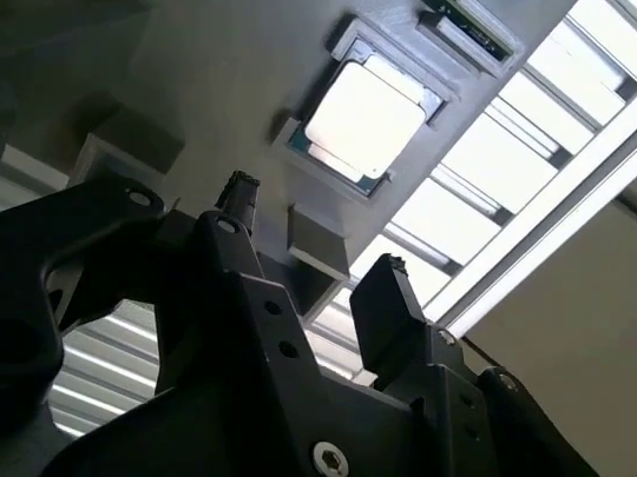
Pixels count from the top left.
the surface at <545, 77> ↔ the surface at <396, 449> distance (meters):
0.202
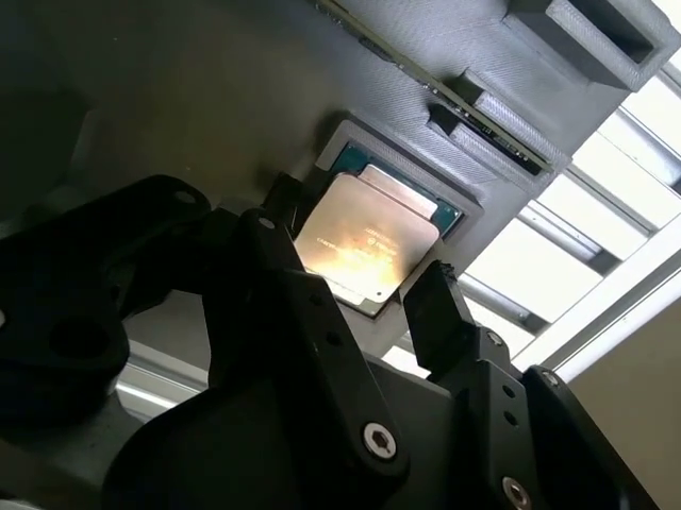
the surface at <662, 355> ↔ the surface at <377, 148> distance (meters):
0.255
